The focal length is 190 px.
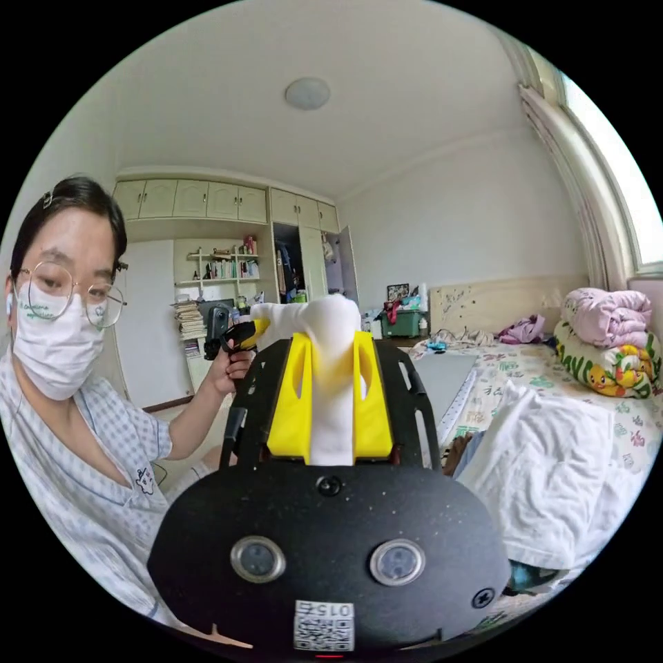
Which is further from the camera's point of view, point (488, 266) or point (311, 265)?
point (311, 265)

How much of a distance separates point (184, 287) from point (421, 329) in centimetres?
343.7

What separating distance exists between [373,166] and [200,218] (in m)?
2.661

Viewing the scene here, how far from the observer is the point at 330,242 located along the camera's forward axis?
3415mm

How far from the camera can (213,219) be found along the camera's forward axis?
6.557 feet

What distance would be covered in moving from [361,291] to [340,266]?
0.670 metres

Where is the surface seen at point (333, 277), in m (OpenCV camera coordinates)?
(0.047, -1.130, 3.535)

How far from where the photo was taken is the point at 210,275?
2.454 meters

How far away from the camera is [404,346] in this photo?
2.215 meters

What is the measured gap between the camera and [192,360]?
201.8 cm

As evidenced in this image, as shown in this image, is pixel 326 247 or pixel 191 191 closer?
pixel 191 191

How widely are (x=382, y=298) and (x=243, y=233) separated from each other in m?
2.470

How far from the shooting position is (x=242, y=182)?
2.098 meters

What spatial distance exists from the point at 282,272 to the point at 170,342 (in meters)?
2.010

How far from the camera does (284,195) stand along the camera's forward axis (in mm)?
2568

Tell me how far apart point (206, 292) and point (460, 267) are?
3.617 m

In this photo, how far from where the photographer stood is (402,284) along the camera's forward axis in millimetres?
2812

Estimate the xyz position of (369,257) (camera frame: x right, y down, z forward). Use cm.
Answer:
(65.6, -137.2, 312.2)

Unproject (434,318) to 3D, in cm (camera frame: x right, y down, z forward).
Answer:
(143.9, -28.4, 248.0)

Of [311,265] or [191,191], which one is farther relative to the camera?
[311,265]

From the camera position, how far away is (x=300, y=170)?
89.87 inches
